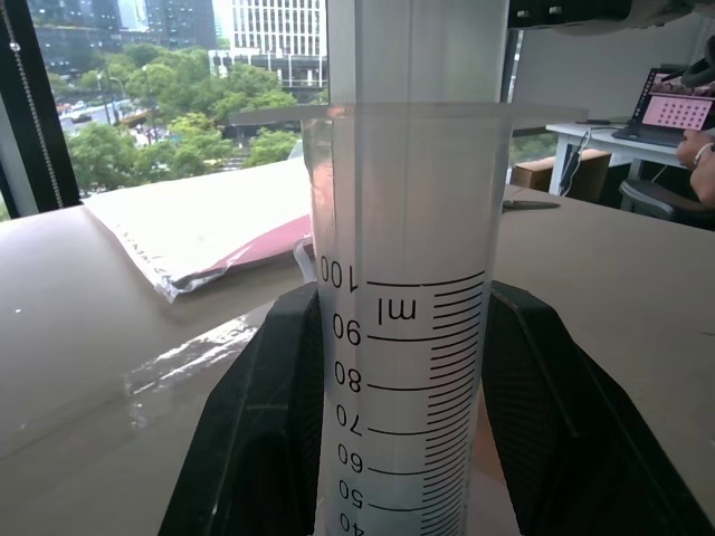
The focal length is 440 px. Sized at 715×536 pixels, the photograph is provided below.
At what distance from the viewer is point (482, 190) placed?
2.98 inches

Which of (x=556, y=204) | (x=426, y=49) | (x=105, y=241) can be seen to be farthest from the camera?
(x=556, y=204)

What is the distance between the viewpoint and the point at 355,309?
80mm

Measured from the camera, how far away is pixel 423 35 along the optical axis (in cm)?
6.7

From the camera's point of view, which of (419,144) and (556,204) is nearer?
(419,144)

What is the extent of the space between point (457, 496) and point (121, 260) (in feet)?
1.41

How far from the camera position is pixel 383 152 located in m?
0.07

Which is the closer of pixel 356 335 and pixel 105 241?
pixel 356 335

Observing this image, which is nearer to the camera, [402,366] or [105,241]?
[402,366]

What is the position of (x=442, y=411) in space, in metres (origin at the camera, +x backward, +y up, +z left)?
(-0.085, -0.027, -0.017)

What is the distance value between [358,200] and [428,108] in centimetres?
1.9

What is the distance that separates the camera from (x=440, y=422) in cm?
8.6

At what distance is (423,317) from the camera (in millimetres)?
78

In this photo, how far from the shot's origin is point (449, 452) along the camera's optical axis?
0.296ft

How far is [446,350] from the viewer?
81mm

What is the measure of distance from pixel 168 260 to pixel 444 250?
0.38 m

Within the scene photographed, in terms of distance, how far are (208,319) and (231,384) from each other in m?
0.30

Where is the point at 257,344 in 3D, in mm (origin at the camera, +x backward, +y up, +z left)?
(-74, -12, 17)

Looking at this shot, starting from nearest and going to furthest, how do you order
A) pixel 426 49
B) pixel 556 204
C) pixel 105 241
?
pixel 426 49 < pixel 105 241 < pixel 556 204

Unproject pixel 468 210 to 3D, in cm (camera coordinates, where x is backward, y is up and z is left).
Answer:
(-7.5, 1.0, -1.9)

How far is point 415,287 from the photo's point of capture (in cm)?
7.6
